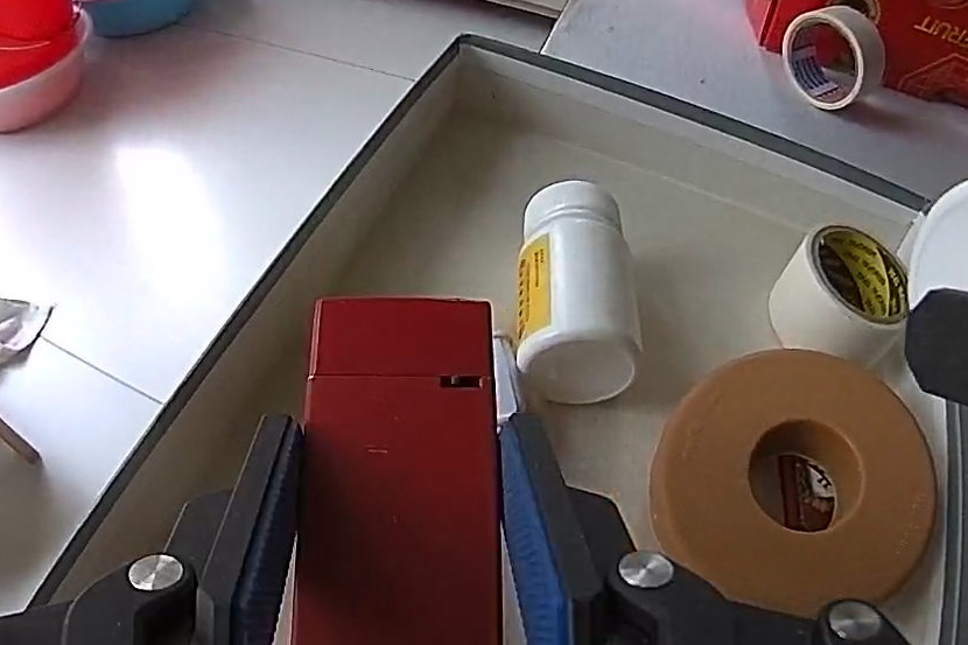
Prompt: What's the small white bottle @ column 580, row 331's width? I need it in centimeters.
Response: 3.2 centimeters.

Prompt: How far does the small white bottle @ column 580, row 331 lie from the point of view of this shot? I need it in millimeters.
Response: 178 millimeters.

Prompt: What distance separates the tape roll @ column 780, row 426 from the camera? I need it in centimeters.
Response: 17.1 centimeters.

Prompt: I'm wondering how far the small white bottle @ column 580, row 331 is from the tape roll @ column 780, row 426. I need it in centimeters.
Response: 6.4 centimeters.

